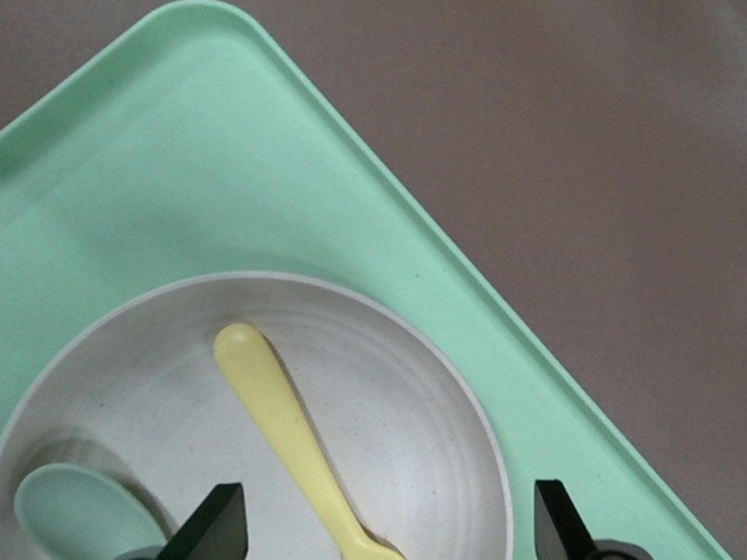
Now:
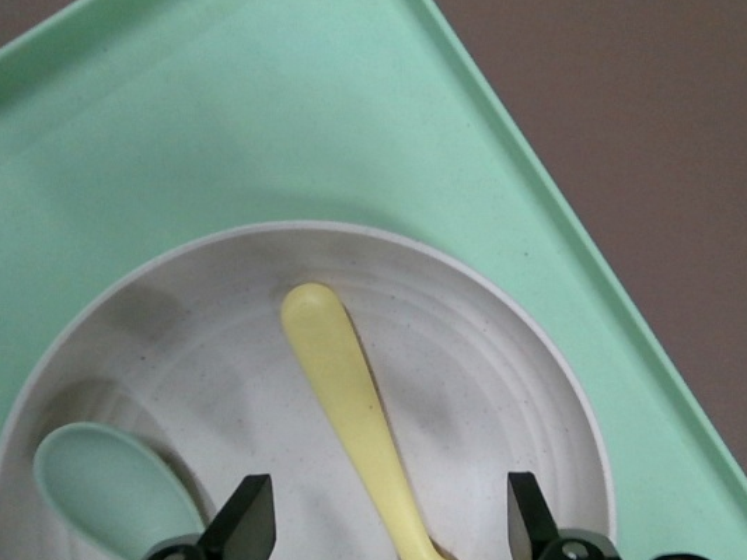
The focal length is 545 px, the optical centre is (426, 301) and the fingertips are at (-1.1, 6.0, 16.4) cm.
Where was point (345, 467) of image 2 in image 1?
[283, 475]
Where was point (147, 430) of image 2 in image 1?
[113, 466]
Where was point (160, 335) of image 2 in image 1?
[115, 383]
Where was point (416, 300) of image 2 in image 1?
[327, 326]
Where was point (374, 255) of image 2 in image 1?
[283, 293]
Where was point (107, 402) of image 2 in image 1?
[75, 446]
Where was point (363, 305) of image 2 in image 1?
[283, 336]
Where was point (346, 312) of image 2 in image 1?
[269, 344]
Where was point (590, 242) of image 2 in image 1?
[468, 263]
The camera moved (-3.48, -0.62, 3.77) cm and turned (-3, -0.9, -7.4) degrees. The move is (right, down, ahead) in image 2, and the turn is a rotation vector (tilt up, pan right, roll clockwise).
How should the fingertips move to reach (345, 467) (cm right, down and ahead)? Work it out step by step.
Match in image 1: (283, 475)
Lens distortion: small
Corrected for the turn = (283, 475) rotated by (3, 0.9, 7.4) degrees = (275, 425)
Parallax in x = 275 − 345 = -70 px
Pixels from centre = 275 − 426 = -151 px
Depth = (focal length × move right − pixels from centre × move ahead) / parallax = (545 × (-3.48) − (-151) × 3.77) / (-70) = (-1896.6 − (-569.27)) / (-70) = -1327.33 / (-70) = 19.0 cm
Right of the camera = (x − centre x) × depth / focal length = (345 − 426) × 19.0 / 545 = -2.8 cm
Down from the camera = (y − centre y) × depth / focal length = (467 − 301) × 19.0 / 545 = 5.8 cm
From the fingertips = (right, down, depth) − fingertips = (-2.8, 5.8, 19.0) − (-1.1, 6.0, 16.4) = (-1.7, -0.2, 2.6) cm
Would the fingertips close on that exact spot? no
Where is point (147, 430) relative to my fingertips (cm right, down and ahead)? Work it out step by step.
Match in image 1: (113, 466)
Lens distortion: small
Corrected for the turn = (113, 466) rotated by (3, 0.9, 7.4) degrees = (112, 394)
Parallax in y = 394 − 430 = -36 px
Pixels from centre = 394 − 301 = 93 px
Depth = (focal length × move down − pixels from centre × move ahead) / parallax = (545 × (-0.62) − 93 × 3.77) / (-36) = (-337.9 − 350.61) / (-36) = -688.51 / (-36) = 19.1 cm
Right of the camera = (x − centre x) × depth / focal length = (147 − 426) × 19.1 / 545 = -9.8 cm
Down from the camera = (y − centre y) × depth / focal length = (430 − 301) × 19.1 / 545 = 4.5 cm
From the fingertips = (right, down, depth) − fingertips = (-9.8, 4.5, 19.1) − (-1.1, 6.0, 16.4) = (-8.7, -1.5, 2.7) cm
Would the fingertips close on that exact spot? no
